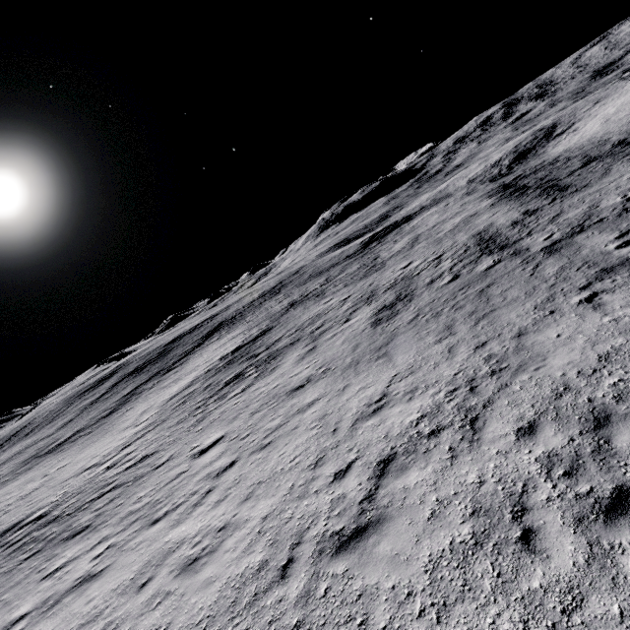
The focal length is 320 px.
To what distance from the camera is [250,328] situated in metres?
38.4

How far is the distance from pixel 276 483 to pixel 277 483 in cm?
4

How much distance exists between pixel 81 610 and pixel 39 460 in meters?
34.6

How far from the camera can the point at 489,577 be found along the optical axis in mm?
4160

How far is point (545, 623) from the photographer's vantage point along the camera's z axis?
3.50m

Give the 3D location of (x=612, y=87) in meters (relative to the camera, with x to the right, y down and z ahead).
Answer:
(43.43, -33.23, 45.94)

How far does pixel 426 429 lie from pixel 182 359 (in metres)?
42.2

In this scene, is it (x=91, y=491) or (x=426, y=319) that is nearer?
(x=426, y=319)

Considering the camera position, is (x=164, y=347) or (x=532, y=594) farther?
(x=164, y=347)

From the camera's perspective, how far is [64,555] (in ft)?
35.9

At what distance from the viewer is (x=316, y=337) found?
2141 cm

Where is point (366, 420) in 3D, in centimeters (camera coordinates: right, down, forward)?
(153, 313, 933)

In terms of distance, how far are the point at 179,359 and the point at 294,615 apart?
44.5m

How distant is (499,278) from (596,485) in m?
11.5

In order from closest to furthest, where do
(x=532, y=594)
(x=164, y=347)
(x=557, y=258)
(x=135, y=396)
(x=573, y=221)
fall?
1. (x=532, y=594)
2. (x=557, y=258)
3. (x=573, y=221)
4. (x=135, y=396)
5. (x=164, y=347)

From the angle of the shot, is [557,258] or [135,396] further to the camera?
[135,396]

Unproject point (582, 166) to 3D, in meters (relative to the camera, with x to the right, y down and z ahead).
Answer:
(20.71, -11.48, 24.41)

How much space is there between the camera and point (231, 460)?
11.4 metres

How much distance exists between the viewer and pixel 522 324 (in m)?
9.98

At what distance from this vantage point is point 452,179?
63312 mm

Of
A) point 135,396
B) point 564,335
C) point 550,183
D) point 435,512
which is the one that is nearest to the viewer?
point 435,512

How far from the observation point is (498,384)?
786 cm

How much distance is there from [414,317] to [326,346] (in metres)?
5.51
